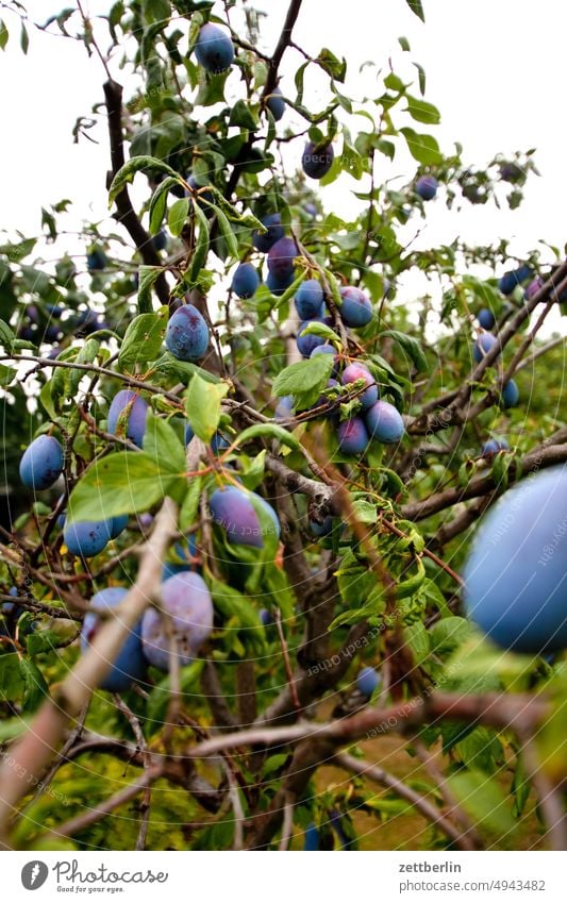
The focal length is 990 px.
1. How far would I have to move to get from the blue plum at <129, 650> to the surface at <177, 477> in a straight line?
roughly 78 mm
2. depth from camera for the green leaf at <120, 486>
roughly 421 mm
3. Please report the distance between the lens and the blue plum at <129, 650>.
roughly 429 mm
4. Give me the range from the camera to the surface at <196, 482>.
roughly 429 mm
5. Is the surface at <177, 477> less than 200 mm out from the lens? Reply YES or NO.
NO
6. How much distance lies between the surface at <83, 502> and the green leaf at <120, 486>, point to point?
roughly 17 mm
